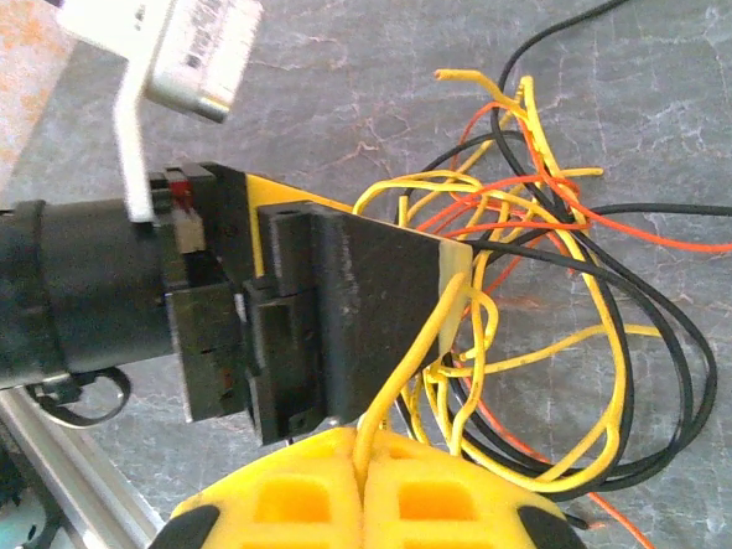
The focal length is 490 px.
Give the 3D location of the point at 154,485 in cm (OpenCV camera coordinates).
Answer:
(-12.4, 12.4, 28.3)

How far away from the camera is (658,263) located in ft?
0.594

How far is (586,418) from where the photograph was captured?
180mm

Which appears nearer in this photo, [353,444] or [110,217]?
[353,444]

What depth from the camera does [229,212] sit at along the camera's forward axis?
179 mm

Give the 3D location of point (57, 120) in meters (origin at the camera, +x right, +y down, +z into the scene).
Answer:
(-0.318, -0.158, 0.493)

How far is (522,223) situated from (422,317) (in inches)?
3.17

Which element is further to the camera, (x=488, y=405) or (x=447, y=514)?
(x=488, y=405)

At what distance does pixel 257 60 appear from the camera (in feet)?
1.132

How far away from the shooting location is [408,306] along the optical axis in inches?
5.23

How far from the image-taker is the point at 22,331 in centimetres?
13.5

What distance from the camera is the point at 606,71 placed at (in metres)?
0.211

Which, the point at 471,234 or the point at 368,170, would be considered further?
the point at 368,170

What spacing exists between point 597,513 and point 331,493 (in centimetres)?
14.2

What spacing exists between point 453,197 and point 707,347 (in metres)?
0.119

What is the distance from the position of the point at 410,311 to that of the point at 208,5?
103mm

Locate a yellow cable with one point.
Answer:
(411, 360)

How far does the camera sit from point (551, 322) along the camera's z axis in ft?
0.640
